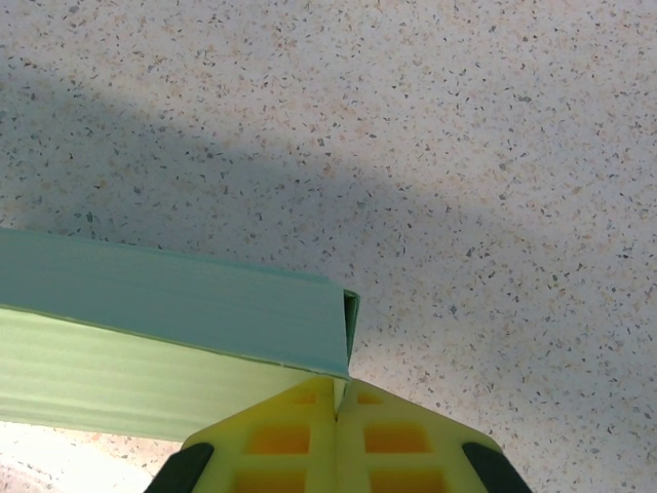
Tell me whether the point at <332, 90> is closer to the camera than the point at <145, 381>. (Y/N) N
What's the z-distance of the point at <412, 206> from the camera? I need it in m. ~0.213m
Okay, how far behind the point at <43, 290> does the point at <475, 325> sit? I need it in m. ~0.116m
